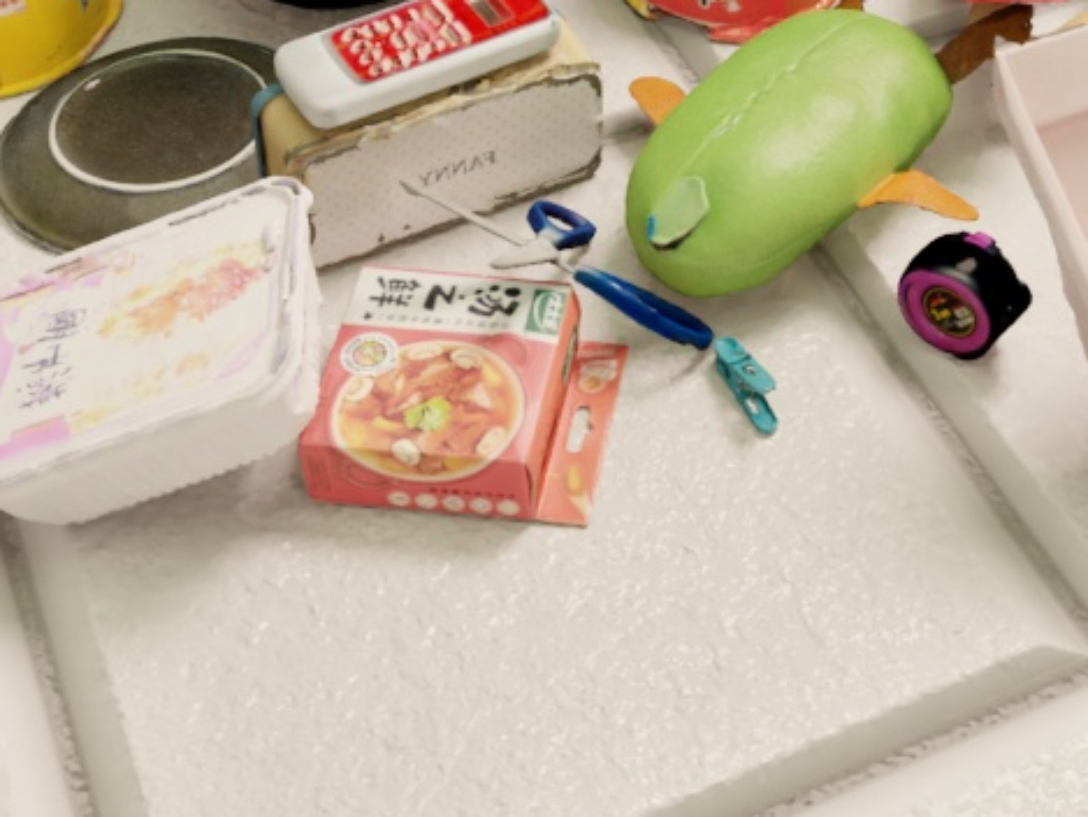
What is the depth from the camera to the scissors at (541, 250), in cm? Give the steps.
Opposite edges: (406, 192), (703, 321)
Real size across the line of sight ≈ 15.3 cm
Size in the image = √((703 − 406)² + (321 − 192)²) = 324 px
Focal length ≈ 2130 px
Distance from the camera = focal length × real size / size in the image = 2130 × 15.3 / 324 = 100.6 cm
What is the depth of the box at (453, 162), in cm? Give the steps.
Opposite edges: (267, 174), (602, 93)
Real size across the line of sight ≈ 17.3 cm
Size in the image = √((602 − 267)² + (174 − 93)²) = 345 px
Distance from the camera = focal length × real size / size in the image = 2130 × 17.3 / 345 = 106.8 cm
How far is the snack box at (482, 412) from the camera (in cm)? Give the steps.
Opposite edges: (319, 395), (618, 395)
Real size across the line of sight ≈ 13.6 cm
Size in the image = 618 − 319 = 299 px
Distance from the camera = focal length × real size / size in the image = 2130 × 13.6 / 299 = 96.9 cm
